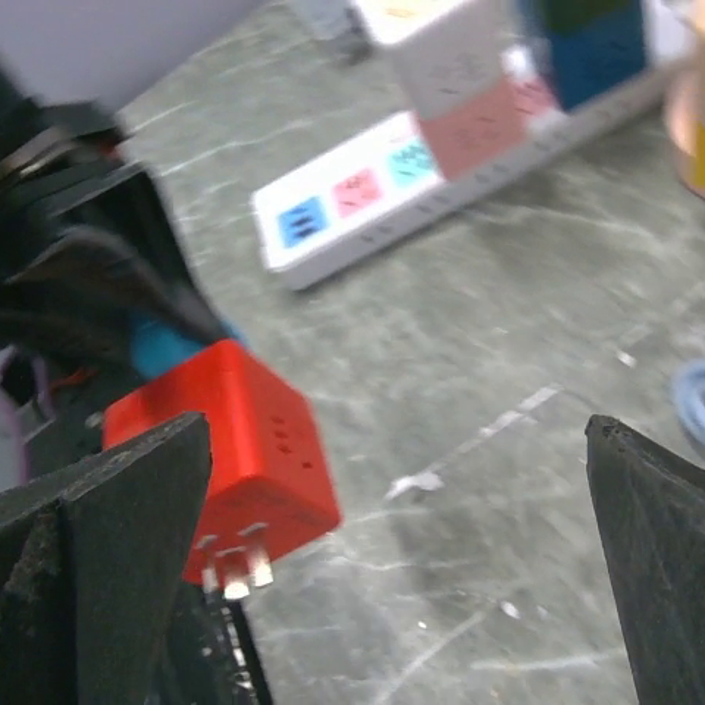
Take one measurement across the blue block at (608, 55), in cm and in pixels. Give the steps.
Physical span ≈ 5.9 cm
Opposite edges: (543, 77), (645, 43)
Span in pixels = √((645 - 543)² + (77 - 43)²) = 108 px
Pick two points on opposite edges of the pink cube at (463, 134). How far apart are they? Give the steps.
Physical span ≈ 5.4 cm
Opposite edges: (432, 150), (517, 110)
Span in pixels = √((517 - 432)² + (150 - 110)²) = 94 px
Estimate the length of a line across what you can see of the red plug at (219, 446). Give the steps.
Physical span ≈ 7.8 cm
Opposite edges: (173, 370), (284, 554)
Span in pixels = √((284 - 173)² + (554 - 370)²) = 215 px
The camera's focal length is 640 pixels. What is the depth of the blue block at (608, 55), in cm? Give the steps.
Distance = focal length × physical span / span in pixels = 640 × 5.9 / 108 = 35.0 cm
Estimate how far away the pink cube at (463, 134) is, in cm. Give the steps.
Distance = focal length × physical span / span in pixels = 640 × 5.4 / 94 = 36.8 cm
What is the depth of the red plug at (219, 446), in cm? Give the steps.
Distance = focal length × physical span / span in pixels = 640 × 7.8 / 215 = 23.2 cm
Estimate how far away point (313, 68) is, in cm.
55.0
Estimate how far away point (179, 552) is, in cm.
13.2
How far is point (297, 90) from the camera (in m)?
0.544
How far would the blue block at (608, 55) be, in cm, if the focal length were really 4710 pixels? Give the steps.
Distance = focal length × physical span / span in pixels = 4710 × 5.9 / 108 = 257.3 cm
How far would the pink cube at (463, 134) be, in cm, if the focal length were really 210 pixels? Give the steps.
Distance = focal length × physical span / span in pixels = 210 × 5.4 / 94 = 12.1 cm
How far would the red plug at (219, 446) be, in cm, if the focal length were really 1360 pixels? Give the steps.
Distance = focal length × physical span / span in pixels = 1360 × 7.8 / 215 = 49.3 cm
